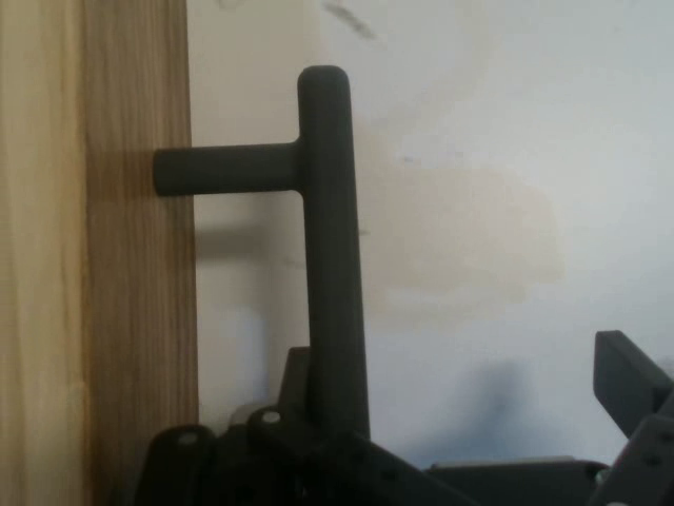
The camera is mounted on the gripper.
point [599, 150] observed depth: 0.251 metres
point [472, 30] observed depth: 0.256 metres
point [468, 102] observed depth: 0.253 metres
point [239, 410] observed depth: 0.237 metres
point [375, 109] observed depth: 0.252 metres
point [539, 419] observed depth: 0.239 metres
